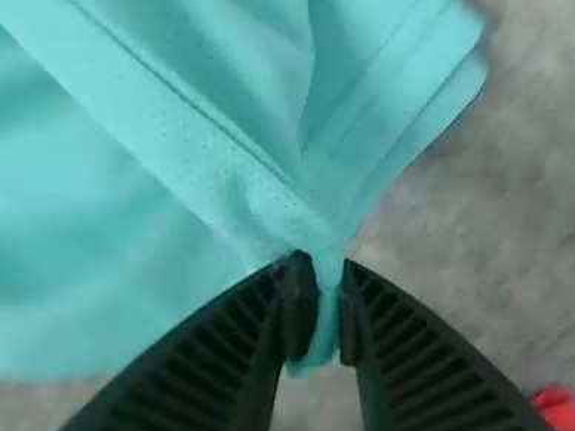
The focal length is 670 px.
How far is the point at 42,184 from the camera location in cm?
18.2

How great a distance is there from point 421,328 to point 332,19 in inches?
3.58

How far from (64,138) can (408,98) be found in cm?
8.9

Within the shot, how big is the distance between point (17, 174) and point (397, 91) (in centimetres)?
10.1

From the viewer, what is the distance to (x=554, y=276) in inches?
8.73

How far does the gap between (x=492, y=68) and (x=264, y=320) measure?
122 millimetres

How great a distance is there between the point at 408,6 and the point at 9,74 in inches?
3.94

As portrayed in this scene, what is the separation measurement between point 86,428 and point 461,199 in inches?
5.90

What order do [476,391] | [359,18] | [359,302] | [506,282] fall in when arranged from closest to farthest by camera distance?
[476,391] < [359,302] < [359,18] < [506,282]

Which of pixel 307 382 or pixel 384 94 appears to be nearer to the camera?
pixel 384 94

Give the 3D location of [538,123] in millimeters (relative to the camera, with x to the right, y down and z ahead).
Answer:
(79, -29, 203)

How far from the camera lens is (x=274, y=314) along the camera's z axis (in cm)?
11.7

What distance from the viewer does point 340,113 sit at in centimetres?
17.1

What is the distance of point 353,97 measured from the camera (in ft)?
0.563

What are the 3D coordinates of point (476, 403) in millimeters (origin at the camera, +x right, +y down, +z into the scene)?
(26, 26, 91)

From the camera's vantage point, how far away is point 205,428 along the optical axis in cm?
9.0

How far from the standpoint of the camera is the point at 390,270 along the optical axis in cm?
21.8

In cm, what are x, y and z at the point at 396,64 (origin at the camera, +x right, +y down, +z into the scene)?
(2.8, -4.0, 17.1)

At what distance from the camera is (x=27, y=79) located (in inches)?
6.71

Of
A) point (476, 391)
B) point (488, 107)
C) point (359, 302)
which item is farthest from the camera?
point (488, 107)

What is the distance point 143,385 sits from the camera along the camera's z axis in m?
0.095

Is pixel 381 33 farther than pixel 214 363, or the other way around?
pixel 381 33

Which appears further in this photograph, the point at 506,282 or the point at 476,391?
the point at 506,282
